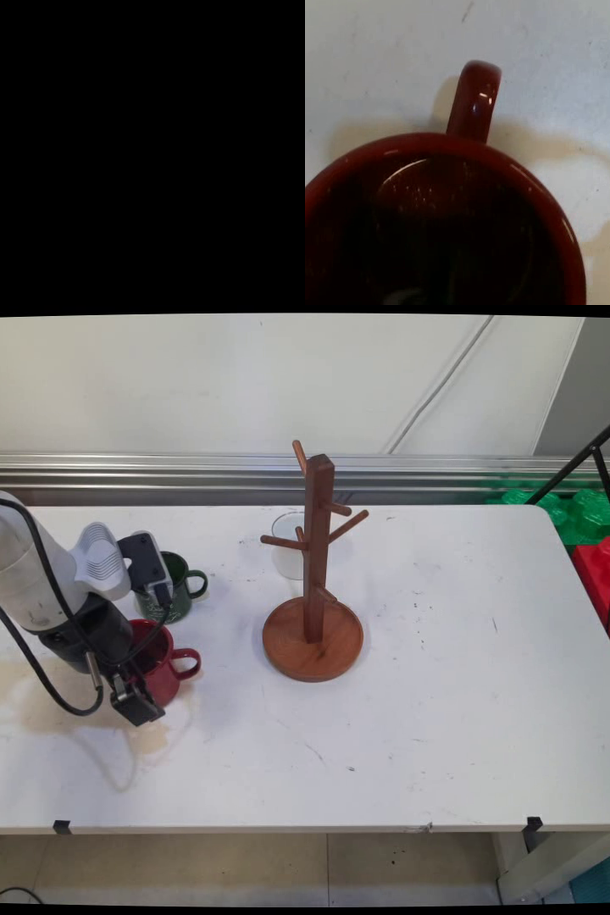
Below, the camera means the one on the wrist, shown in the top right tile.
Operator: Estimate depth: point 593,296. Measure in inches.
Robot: 9.8 inches
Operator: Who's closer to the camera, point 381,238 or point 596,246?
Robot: point 381,238
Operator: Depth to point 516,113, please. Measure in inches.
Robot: 9.7 inches
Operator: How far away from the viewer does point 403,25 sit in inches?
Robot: 9.8 inches
